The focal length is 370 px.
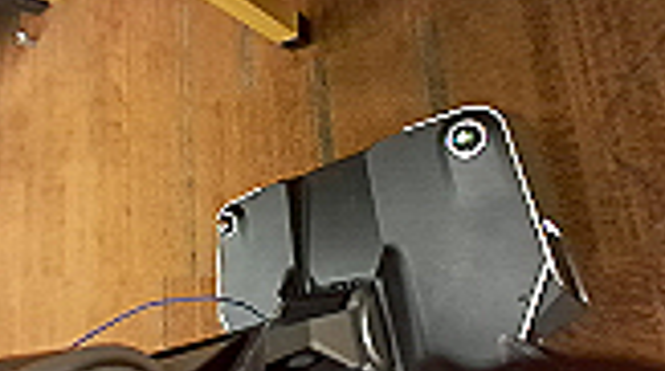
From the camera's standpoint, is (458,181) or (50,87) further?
(50,87)

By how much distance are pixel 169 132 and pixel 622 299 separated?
1471 millimetres

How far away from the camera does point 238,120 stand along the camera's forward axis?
1225mm

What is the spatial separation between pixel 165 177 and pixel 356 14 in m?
0.96

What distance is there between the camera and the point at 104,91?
1813 millimetres

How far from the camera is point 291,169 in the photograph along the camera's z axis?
107.8 centimetres

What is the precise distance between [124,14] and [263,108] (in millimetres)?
1128

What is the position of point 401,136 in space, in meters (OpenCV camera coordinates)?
(0.113, -0.080, 0.602)

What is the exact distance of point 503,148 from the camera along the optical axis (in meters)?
0.51

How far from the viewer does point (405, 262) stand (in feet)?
1.83

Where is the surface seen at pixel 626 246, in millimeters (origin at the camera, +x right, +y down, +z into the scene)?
(518, 108, 652)

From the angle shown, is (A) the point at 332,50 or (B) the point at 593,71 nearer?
(B) the point at 593,71

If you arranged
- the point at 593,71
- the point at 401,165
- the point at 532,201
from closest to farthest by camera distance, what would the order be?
the point at 532,201 < the point at 401,165 < the point at 593,71

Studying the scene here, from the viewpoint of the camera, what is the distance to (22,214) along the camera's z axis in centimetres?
231.9

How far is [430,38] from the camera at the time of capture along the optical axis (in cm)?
87.0

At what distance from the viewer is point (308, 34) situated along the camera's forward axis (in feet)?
3.54

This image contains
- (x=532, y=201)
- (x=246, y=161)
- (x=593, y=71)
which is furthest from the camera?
(x=246, y=161)

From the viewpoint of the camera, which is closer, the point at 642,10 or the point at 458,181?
the point at 458,181

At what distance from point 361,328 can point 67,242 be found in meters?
2.02

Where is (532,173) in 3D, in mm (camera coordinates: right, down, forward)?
(286, -18, 529)

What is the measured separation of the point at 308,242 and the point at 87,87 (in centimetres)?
184.4

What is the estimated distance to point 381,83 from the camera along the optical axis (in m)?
0.94

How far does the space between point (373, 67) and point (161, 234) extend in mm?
1047
